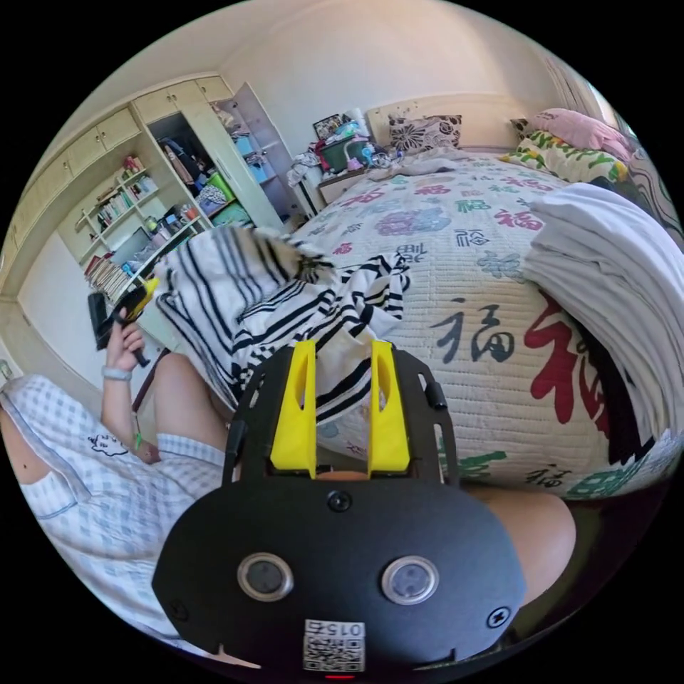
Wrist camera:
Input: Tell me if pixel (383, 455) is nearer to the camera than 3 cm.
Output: No
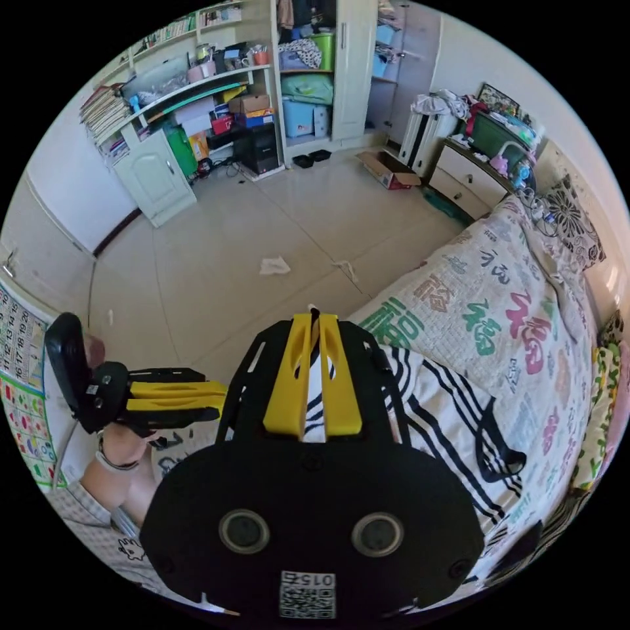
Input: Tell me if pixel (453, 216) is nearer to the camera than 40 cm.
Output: No
